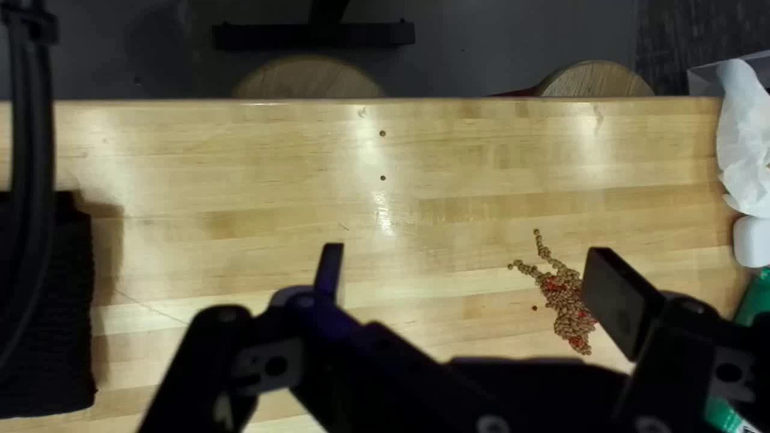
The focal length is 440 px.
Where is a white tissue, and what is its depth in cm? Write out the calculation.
Pixel: (744, 118)
Edges: (743, 61), (743, 212)
Size in the image = 212 - 61 = 151 px
True size ≈ 17.1 cm
Distance = focal length * true size / size in the image = 440 * 17.1 / 151 = 49.8 cm
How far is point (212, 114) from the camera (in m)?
0.39
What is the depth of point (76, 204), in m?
0.38
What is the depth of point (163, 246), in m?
0.40
